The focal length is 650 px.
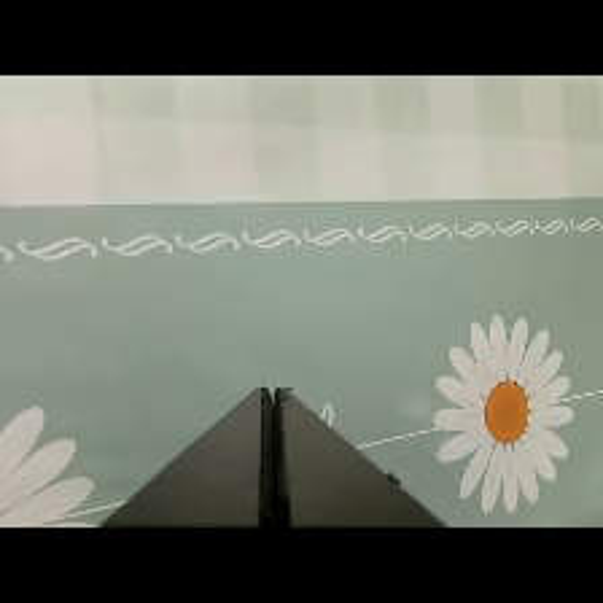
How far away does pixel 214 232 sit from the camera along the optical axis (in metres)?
0.32

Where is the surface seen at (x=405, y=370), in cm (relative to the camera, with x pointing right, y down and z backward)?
(7.1, 3.3, -36.9)

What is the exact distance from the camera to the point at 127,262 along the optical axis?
0.30 m

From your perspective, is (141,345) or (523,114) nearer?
(141,345)

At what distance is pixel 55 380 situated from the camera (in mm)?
279

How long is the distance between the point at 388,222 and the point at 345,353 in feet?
0.26

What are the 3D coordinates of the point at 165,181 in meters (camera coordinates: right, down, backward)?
(-0.055, -0.062, -0.306)

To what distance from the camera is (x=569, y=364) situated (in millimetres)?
435

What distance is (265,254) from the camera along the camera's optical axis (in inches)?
12.98

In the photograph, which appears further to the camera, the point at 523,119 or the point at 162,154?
the point at 523,119

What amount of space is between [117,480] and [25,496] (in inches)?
1.51

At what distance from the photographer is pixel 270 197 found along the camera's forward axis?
1.089 feet

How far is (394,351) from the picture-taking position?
1.200 feet

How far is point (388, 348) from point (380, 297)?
0.03m

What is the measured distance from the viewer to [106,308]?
0.954ft

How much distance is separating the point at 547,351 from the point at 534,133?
14.4 centimetres

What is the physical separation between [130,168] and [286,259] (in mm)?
90

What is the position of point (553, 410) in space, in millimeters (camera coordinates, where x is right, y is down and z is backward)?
(179, 65, -426)

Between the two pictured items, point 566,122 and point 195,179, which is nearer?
point 195,179

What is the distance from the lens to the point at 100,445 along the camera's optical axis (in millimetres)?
287

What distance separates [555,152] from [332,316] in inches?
8.29
